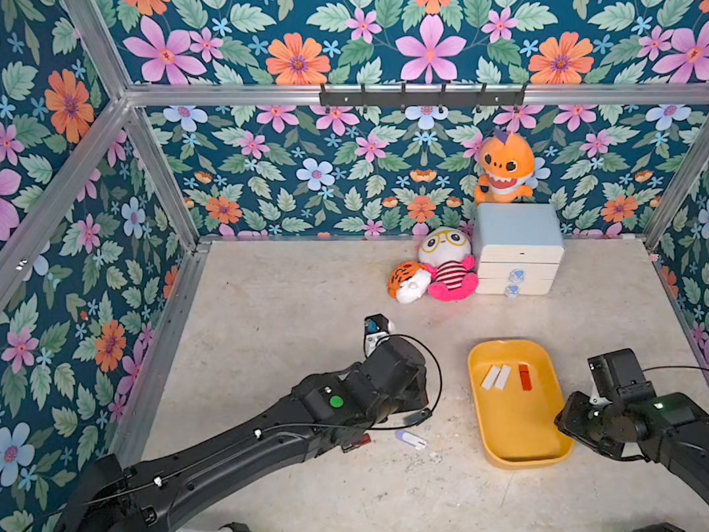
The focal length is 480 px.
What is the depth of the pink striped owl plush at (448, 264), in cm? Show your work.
Opposite edges: (440, 226), (456, 302)
Real span ≈ 18.5 cm
Span in the image = √((456 - 440)² + (302 - 226)²) = 78 px
Distance from the camera = focal length · real span / span in the image = 480 · 18.5 / 78 = 113.8 cm
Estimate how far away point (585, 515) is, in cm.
82.0
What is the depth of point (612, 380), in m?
0.67
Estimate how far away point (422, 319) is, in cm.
107.3
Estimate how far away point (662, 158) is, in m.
1.09
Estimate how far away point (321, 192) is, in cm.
116.2
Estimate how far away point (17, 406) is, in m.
0.73
